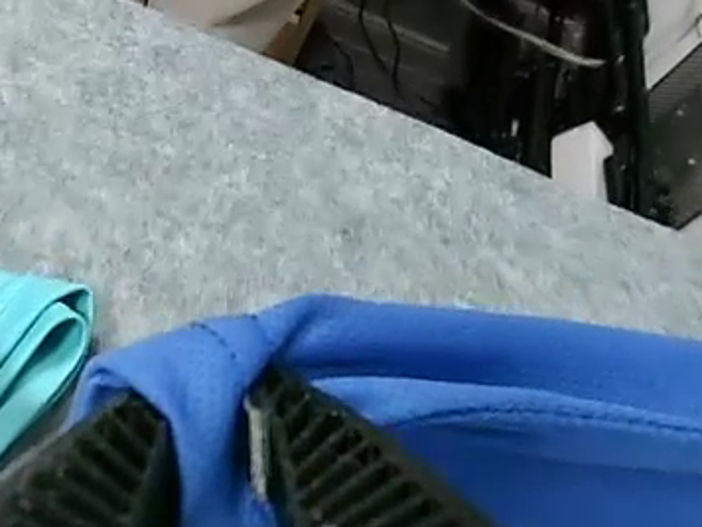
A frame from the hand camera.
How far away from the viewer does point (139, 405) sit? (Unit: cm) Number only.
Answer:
11.6
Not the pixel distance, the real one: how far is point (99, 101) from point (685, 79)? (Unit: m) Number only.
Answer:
0.868
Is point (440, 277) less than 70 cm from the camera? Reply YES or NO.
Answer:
YES.
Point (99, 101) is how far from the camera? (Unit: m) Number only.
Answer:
0.340
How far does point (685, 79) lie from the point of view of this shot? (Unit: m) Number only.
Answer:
1.053
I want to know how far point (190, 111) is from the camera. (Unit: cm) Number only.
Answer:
35.1
